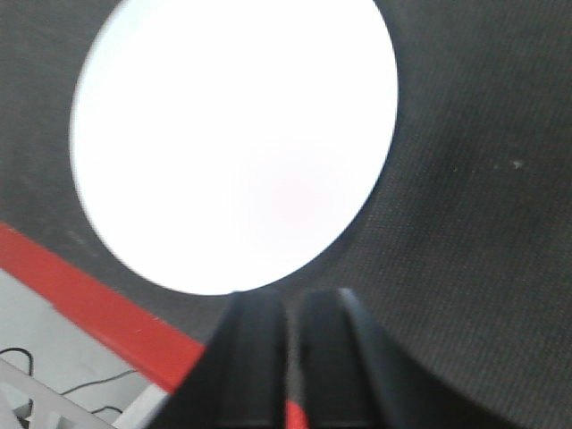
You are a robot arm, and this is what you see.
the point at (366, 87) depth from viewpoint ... 21.7 centimeters
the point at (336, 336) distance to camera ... 8.3 centimeters
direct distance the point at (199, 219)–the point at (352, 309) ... 17.1 centimeters
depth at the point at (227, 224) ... 24.0 centimeters
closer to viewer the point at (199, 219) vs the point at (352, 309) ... The point at (352, 309)
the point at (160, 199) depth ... 26.5 centimeters
